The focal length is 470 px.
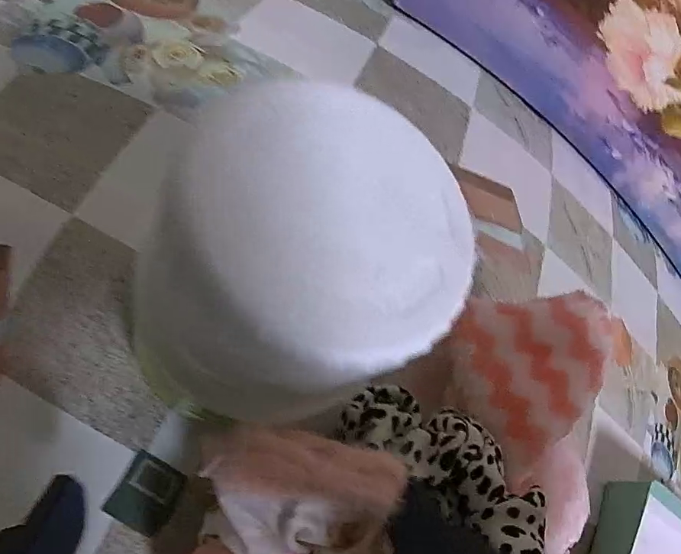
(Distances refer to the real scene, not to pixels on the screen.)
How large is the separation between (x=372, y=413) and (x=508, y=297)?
0.381 ft

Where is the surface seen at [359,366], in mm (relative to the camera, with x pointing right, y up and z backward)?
(3, -12, -62)

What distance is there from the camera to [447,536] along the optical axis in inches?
3.44

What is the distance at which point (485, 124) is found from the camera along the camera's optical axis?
0.27 metres

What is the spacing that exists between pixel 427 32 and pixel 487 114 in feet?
0.23

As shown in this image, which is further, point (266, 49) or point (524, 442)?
point (266, 49)

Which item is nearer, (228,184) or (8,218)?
(228,184)

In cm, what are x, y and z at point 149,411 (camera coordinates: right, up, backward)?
(-6.1, -4.3, -13.7)

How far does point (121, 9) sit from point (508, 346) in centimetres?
23.2

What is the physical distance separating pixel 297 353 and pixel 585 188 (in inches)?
12.23

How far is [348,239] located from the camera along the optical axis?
0.07 m

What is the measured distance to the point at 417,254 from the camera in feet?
0.23

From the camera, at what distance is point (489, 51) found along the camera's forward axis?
28.4cm

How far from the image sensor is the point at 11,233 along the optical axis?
5.36 inches

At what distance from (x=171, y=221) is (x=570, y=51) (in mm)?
313

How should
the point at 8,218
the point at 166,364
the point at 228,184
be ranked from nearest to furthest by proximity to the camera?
the point at 228,184
the point at 166,364
the point at 8,218

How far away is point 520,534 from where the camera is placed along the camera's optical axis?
112 mm

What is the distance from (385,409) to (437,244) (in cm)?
8.1

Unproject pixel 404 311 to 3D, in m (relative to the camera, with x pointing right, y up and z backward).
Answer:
(0.009, -0.005, -0.066)

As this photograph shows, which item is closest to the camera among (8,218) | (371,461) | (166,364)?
(166,364)

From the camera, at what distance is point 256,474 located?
10.6 cm

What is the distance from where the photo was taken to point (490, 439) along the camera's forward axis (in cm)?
14.0
